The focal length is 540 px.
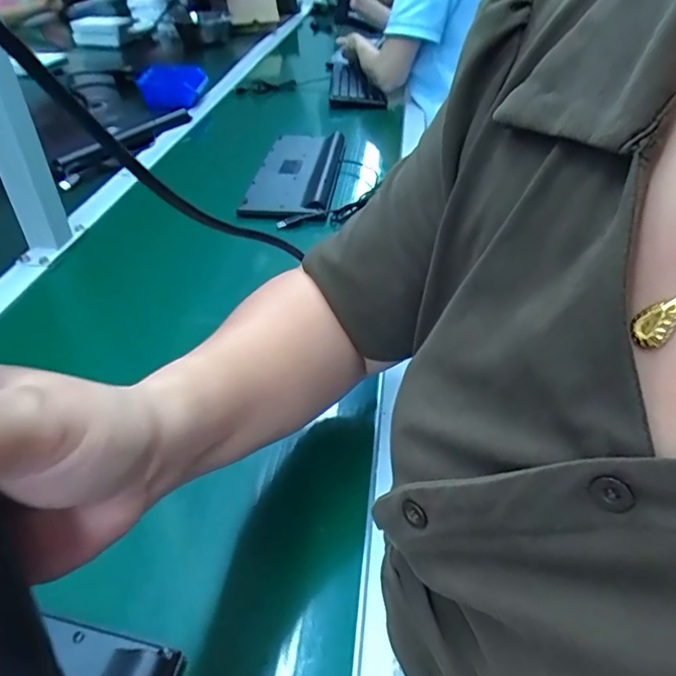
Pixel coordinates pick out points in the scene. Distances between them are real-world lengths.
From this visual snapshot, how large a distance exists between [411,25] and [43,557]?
107.1cm

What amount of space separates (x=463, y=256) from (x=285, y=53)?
1.647m

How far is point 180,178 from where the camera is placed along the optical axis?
1.010 meters

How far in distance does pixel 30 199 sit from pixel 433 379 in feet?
2.064

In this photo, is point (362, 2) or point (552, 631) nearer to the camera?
point (552, 631)

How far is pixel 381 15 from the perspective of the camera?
4.783 feet

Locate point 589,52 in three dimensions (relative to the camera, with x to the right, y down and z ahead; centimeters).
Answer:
(9.4, -10.7, 20.2)

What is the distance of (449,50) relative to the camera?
1.049m

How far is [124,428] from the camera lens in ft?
0.605

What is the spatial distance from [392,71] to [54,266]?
80.4 centimetres

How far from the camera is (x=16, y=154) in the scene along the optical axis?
61.3 cm

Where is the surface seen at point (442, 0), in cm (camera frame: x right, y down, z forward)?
(19.0, -61.3, 97.8)

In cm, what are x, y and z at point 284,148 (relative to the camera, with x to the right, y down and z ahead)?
(-9.0, -31.6, 89.9)

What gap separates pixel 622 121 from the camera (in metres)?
0.181

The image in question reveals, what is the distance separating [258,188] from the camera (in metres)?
0.786

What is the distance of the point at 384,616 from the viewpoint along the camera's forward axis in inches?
12.65

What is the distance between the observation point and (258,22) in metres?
1.694

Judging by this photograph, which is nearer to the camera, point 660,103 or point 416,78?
point 660,103

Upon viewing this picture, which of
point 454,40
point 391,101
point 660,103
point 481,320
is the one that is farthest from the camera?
point 391,101

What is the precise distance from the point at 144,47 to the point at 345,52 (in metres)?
0.591

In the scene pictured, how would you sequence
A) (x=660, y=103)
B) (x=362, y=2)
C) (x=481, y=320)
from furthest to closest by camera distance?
(x=362, y=2) > (x=481, y=320) > (x=660, y=103)

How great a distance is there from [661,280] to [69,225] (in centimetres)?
74.0

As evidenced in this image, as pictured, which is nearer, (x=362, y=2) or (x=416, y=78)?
(x=416, y=78)
